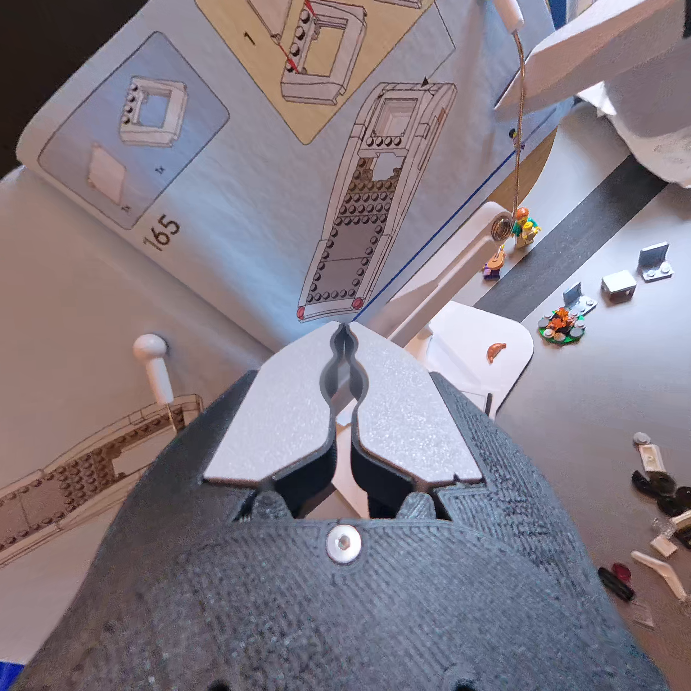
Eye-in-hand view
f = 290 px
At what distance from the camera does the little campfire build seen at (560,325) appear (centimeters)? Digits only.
23.9
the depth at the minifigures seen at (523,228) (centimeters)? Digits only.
27.9
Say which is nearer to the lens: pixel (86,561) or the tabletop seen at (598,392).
pixel (86,561)
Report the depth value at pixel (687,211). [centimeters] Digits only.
23.8
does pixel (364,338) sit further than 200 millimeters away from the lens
Nope
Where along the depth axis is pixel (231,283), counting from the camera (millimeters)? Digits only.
110
